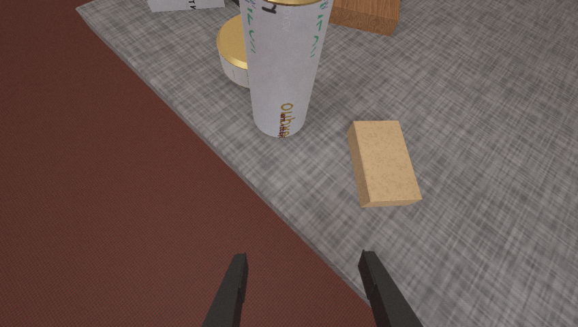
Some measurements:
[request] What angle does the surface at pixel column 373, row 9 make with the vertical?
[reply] 90°
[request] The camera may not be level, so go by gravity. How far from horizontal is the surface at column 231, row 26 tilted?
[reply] 0°
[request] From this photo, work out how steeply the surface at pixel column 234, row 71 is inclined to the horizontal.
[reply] 90°
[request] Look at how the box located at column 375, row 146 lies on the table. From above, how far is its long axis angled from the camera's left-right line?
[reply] 86°
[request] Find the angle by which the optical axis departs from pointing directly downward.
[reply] 24°
